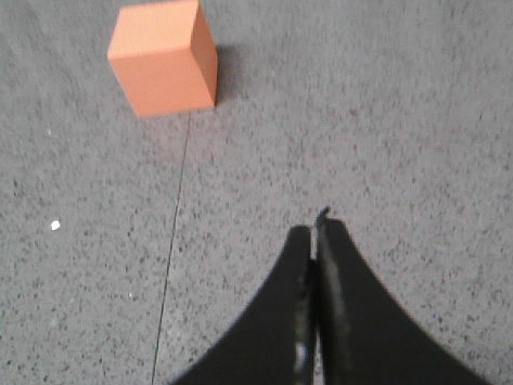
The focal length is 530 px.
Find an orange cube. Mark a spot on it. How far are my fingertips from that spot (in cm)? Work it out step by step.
Where the fingertips would meet: pixel (321, 263), depth ~ 11.7 cm
Orange cube: pixel (165, 56), depth ~ 37.3 cm
Forward = object depth - fingertip depth = 37.3 - 11.7 = 25.6 cm
Right of the fingertips ~ -10.2 cm
Down from the fingertips ~ -7.3 cm
Distance = sqrt(forward**2 + right**2 + down**2) = sqrt(25.6**2 + (-10.2)**2 + (-7.3)**2) = 28.5 cm
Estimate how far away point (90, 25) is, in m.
0.509
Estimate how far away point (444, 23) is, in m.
0.452
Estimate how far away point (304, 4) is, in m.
0.493
